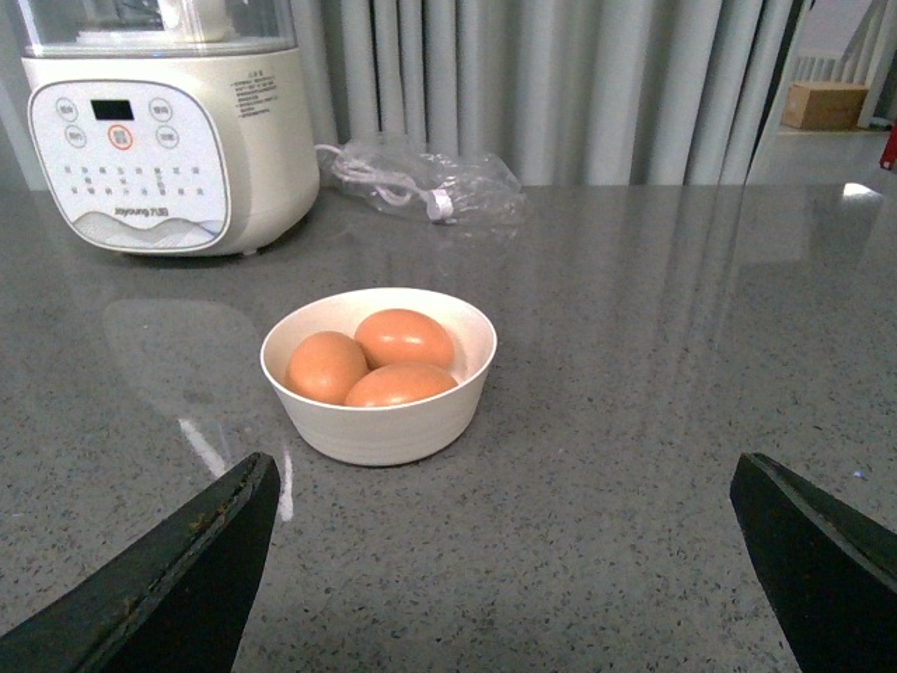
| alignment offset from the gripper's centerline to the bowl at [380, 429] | 3.9 cm left, 8.7 cm down |
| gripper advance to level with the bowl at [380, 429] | 12.0 cm |
